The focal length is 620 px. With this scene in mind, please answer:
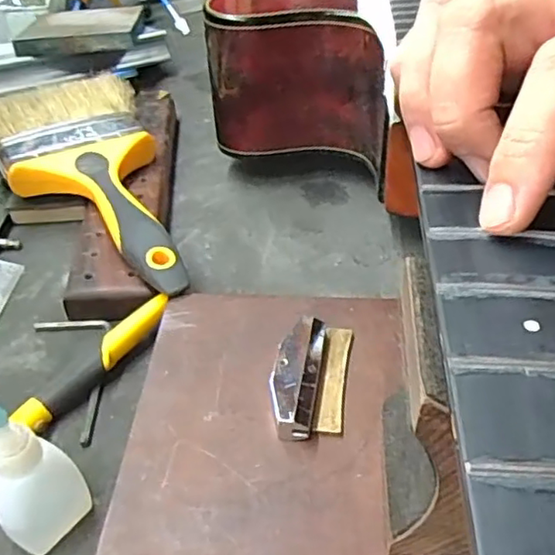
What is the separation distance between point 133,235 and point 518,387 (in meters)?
0.260

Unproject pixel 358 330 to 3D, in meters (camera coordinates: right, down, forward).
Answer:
(0.041, 0.027, 0.309)

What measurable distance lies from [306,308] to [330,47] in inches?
7.01

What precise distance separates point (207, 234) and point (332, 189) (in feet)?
0.334

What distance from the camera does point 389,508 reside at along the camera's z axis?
215 mm

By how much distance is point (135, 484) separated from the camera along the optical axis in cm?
24.5

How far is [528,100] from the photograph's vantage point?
0.182 metres

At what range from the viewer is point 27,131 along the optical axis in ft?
1.388

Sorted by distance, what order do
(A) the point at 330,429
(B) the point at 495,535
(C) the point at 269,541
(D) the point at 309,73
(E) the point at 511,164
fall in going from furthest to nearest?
(D) the point at 309,73, (A) the point at 330,429, (C) the point at 269,541, (E) the point at 511,164, (B) the point at 495,535

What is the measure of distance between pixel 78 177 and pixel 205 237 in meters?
0.088

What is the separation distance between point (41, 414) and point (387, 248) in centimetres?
22.7

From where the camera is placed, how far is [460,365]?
0.151 metres

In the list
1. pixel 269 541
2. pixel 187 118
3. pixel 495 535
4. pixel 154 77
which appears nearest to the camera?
pixel 495 535

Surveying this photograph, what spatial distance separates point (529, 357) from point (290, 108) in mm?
306

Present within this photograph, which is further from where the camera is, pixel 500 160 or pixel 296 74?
pixel 296 74

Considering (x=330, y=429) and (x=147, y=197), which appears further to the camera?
(x=147, y=197)

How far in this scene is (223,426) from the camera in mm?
266

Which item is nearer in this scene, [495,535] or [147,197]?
[495,535]

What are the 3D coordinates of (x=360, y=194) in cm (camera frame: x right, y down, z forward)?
(6.0, -5.9, 44.5)

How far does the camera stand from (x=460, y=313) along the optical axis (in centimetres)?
16.6

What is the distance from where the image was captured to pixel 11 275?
39.0 cm

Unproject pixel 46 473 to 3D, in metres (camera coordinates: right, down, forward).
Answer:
(-0.088, 0.075, 0.233)

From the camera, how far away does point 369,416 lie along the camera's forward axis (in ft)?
0.876
